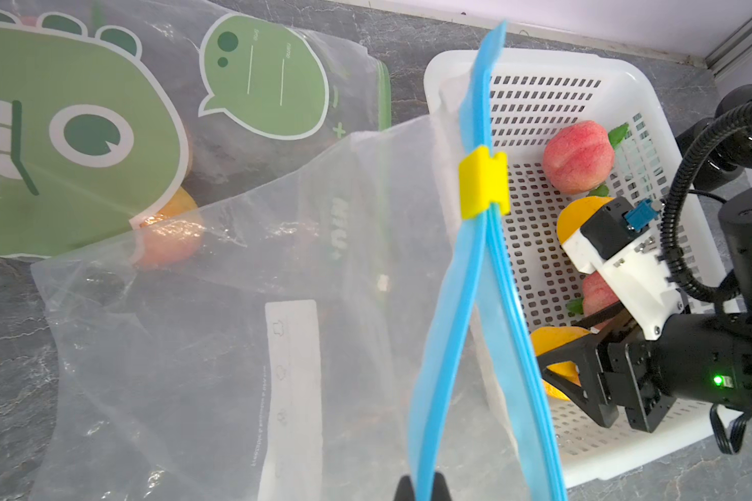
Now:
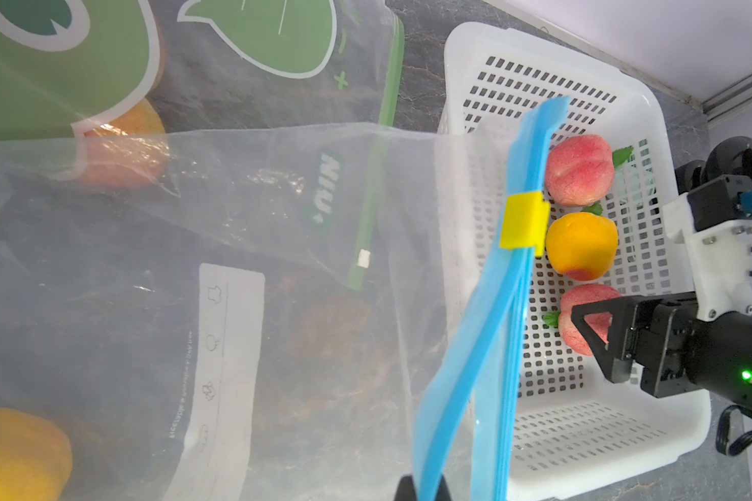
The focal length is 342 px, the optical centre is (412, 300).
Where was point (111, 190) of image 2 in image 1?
[165, 265]
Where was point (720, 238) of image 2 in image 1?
moved
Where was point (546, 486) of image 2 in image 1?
[588, 468]
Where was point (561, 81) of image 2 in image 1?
[541, 80]
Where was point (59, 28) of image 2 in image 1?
[112, 146]
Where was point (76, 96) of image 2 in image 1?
[131, 198]
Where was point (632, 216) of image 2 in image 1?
[641, 190]
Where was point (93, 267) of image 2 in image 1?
[159, 332]
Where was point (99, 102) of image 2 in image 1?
[146, 198]
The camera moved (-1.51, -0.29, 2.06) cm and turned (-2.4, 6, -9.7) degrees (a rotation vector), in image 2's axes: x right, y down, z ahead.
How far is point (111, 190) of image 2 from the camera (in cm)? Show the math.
Same point in image 1: (165, 265)
Lens distortion: small
With the camera's turn undone = (165, 265) rotated by (2.4, -6, 9.7) degrees = (116, 198)
Parallax in y = 198 - 190 = 8 px, too small to triangulate
Depth ≈ 25.3 cm
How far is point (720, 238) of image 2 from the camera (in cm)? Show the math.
Same point in image 1: it moved, so can't triangulate
Depth ≈ 22.6 cm
